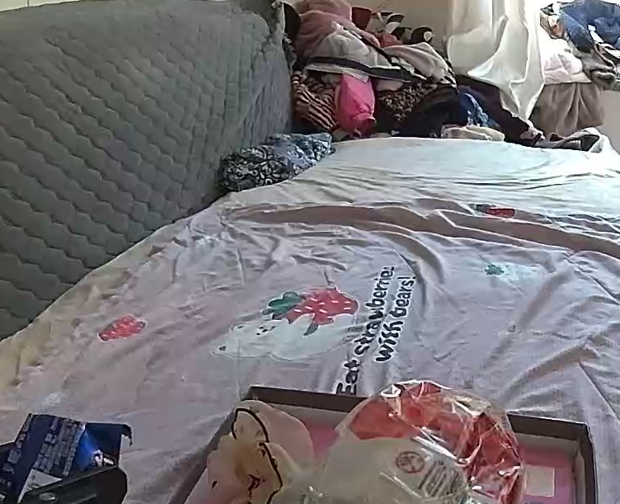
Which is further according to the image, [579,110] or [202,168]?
[579,110]

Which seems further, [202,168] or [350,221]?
[202,168]

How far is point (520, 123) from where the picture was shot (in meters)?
2.023

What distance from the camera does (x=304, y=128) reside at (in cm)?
177.0

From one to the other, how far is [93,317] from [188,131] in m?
0.693

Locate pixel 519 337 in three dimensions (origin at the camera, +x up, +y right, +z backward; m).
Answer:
(-0.086, 0.222, -0.499)

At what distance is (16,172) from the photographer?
81.2cm

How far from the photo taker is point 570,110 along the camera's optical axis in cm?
226.5

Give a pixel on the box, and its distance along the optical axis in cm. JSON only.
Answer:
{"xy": [577, 470], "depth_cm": 32.1}

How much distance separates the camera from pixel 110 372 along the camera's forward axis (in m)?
0.563

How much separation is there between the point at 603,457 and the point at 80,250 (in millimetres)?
935

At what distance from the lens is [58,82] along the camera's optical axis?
0.909 metres

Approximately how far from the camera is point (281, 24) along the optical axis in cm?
173.4

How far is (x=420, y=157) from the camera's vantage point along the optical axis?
139.0 cm

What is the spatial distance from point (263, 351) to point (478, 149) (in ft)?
3.662

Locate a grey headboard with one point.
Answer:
(8,140)

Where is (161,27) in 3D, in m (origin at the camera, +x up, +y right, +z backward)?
(0.613, -0.413, -1.225)

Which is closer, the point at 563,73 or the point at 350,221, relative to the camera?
the point at 350,221

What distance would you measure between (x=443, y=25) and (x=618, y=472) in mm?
2413
